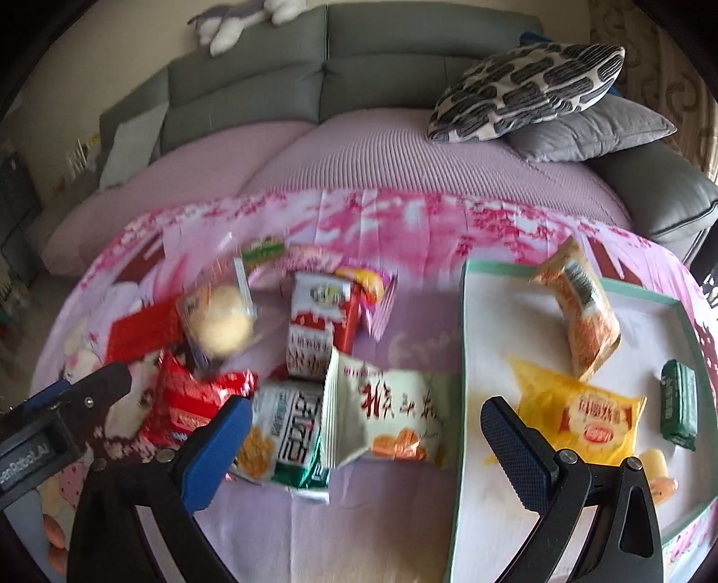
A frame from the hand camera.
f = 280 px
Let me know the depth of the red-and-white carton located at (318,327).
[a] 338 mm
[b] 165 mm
b
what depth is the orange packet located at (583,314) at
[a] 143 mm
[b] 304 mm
a
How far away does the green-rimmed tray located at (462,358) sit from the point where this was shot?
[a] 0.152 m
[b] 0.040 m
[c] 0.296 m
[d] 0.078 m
a
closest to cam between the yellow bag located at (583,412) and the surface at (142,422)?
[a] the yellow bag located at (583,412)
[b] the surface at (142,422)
a
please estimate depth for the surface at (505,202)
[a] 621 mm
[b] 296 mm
b
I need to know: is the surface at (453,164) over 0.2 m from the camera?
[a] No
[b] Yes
b
